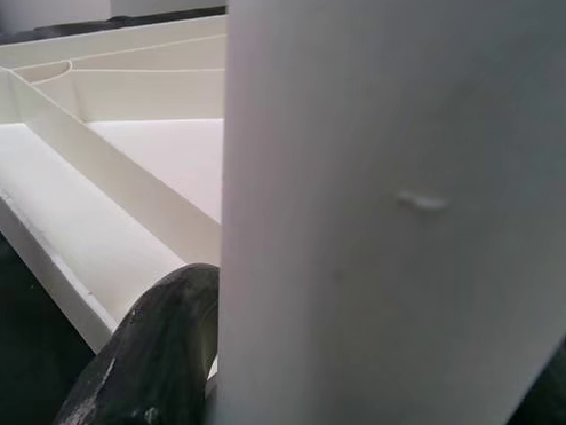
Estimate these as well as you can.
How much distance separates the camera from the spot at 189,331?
Estimated at 6.6 cm.
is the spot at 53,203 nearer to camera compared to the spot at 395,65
No.
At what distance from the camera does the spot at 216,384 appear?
It's 6.3 cm away.
